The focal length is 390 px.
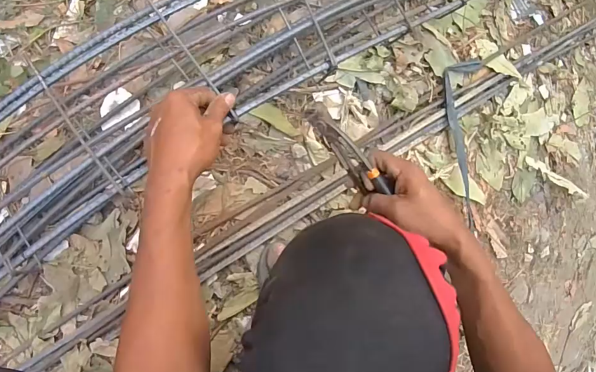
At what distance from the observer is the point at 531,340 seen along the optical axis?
335 mm

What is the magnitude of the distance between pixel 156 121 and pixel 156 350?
0.23m

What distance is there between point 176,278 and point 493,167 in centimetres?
64.3

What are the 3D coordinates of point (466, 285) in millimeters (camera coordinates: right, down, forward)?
(184, 104, 385)

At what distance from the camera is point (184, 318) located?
301 millimetres

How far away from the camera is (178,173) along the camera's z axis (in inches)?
13.64

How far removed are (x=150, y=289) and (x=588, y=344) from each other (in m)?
1.21

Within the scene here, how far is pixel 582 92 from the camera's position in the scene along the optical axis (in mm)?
843

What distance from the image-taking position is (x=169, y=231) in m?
0.33

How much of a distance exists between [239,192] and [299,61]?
8.74 inches

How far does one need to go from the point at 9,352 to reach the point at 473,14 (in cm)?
106.0

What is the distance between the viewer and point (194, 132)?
369mm

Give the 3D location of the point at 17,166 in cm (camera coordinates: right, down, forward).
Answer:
(-41.3, -3.8, 47.2)

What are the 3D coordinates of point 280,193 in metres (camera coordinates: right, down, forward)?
(-0.026, 0.011, 0.586)

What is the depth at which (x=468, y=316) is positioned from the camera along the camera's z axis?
15.23 inches

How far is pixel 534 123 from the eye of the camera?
0.76 m

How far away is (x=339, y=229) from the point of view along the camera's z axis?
0.21 metres
